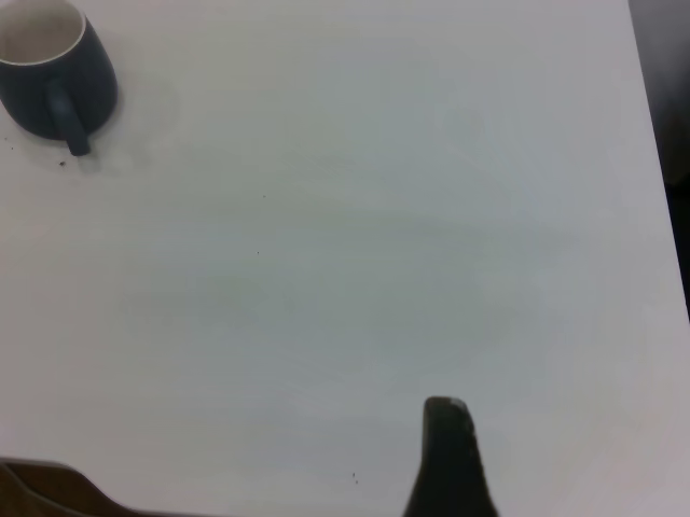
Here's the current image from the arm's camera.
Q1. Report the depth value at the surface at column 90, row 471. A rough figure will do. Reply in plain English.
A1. Depth: 44 cm.

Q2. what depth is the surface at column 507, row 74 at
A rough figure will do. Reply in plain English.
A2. Depth: 62 cm.

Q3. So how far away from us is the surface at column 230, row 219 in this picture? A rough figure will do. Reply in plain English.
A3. Looks like 53 cm.

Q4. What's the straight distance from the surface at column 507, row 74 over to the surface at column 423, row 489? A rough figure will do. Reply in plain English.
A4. It's about 58 cm.

